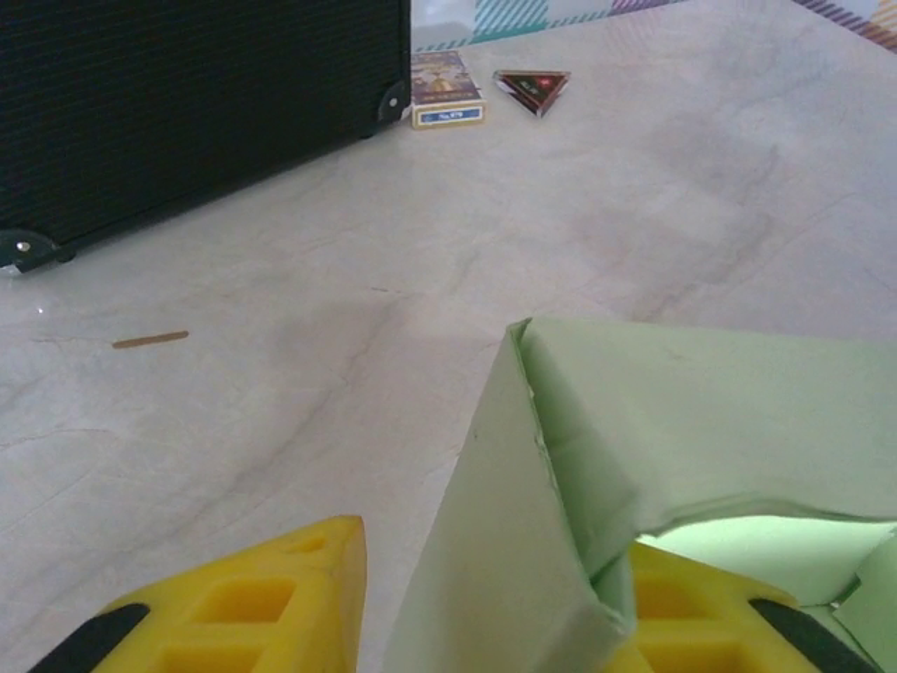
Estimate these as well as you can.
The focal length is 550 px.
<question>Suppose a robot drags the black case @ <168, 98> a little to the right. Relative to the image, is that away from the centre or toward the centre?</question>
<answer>toward the centre</answer>
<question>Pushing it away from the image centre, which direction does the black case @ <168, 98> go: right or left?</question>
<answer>left</answer>
